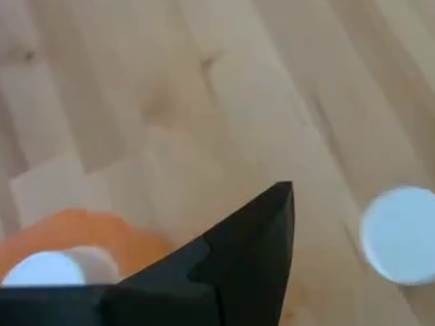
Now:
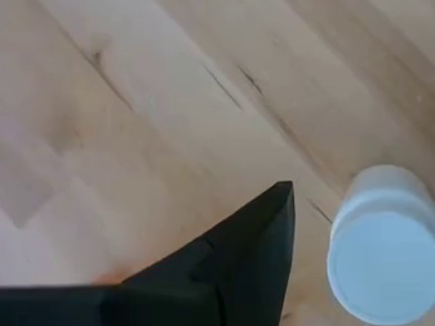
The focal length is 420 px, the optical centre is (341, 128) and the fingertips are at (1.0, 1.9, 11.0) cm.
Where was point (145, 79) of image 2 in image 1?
[237, 88]
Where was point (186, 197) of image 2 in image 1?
[235, 185]
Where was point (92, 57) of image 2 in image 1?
[204, 62]
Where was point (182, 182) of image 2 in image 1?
[237, 172]
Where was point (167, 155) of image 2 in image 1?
[232, 148]
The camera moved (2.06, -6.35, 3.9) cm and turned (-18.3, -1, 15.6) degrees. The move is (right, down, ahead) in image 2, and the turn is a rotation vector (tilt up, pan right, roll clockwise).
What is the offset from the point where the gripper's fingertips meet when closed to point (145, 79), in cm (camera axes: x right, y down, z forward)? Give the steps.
Match in image 1: (237, 88)
Lens distortion: small
Without the rotation = (237, 88) rotated by (18.3, 1, -15.6) degrees = (211, -22)
Parallax in y = -22 - 79 = -101 px
Pixels from centre = -22 - 128 = -150 px
Depth = (focal length * move down - pixels from centre * move ahead) / parallax = (420 * (-6.35) - (-150) * 3.9) / (-101) = (-2667 - (-585)) / (-101) = -2082 / (-101) = 20.6 cm
Right of the camera = (x - centre x) * depth / focal length = (145 - 341) * 20.6 / 420 = -9.6 cm
Down from the camera = (y - centre y) * depth / focal length = (79 - 128) * 20.6 / 420 = -2.4 cm
Offset = (right, down, depth) - fingertips = (-9.6, -2.4, 20.6) - (1.0, 1.9, 11.0) = (-10.6, -4.3, 9.6) cm
Between the fingers? no
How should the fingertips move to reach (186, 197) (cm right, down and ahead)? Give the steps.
Match in image 1: (235, 185)
Lens distortion: small
Without the rotation = (235, 185) rotated by (18.3, 1, -15.6) degrees = (244, 77)
Parallax in y = 77 - 197 = -120 px
Pixels from centre = 77 - 128 = -51 px
Depth = (focal length * move down - pixels from centre * move ahead) / parallax = (420 * (-6.35) - (-51) * 3.9) / (-120) = (-2667 - (-198.9)) / (-120) = -2468.1 / (-120) = 20.6 cm
Right of the camera = (x - centre x) * depth / focal length = (186 - 341) * 20.6 / 420 = -7.6 cm
Down from the camera = (y - centre y) * depth / focal length = (197 - 128) * 20.6 / 420 = 3.4 cm
Offset = (right, down, depth) - fingertips = (-7.6, 3.4, 20.6) - (1.0, 1.9, 11.0) = (-8.6, 1.5, 9.6) cm
Between the fingers? no
